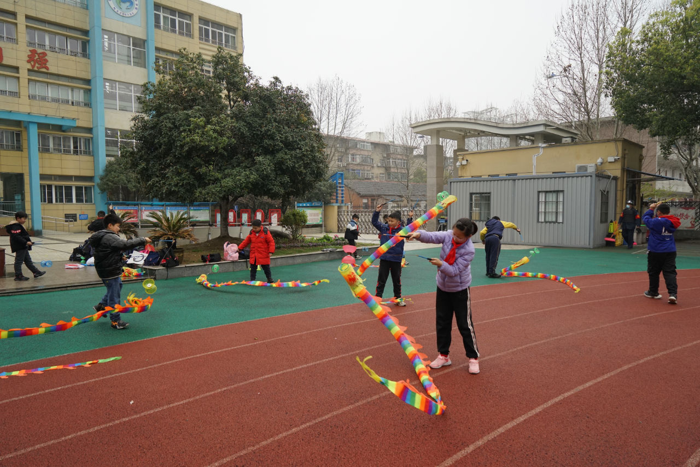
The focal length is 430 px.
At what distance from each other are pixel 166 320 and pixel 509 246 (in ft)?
55.5

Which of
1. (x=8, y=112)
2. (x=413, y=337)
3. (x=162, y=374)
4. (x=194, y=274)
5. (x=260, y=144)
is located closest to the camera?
(x=162, y=374)

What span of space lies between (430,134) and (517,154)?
603 centimetres

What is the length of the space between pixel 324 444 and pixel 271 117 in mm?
14994

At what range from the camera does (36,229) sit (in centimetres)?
2759

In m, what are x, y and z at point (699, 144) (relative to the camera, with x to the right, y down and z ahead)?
(22.21, -5.64, 27.23)

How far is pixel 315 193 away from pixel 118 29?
1981 centimetres

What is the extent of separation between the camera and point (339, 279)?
1164 cm

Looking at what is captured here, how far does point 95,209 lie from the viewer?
3200 centimetres

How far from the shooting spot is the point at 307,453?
3.35 m

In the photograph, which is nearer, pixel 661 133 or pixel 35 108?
pixel 661 133

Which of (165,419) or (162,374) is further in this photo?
(162,374)

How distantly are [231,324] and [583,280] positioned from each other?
30.9 ft

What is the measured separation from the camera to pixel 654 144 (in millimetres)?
36188

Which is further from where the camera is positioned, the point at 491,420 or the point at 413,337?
the point at 413,337

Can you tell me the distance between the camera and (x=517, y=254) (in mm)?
17688

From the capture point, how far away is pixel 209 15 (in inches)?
1512

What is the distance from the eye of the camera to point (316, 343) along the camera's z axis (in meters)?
6.12

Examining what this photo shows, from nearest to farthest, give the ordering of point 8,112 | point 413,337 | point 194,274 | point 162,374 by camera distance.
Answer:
point 162,374 → point 413,337 → point 194,274 → point 8,112

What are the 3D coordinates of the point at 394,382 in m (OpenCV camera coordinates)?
(0.39, 1.29, 3.71)

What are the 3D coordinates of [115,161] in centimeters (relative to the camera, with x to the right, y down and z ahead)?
(-1718, -530, 3136)

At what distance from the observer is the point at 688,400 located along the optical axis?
167 inches

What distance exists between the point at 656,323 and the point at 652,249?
2122mm
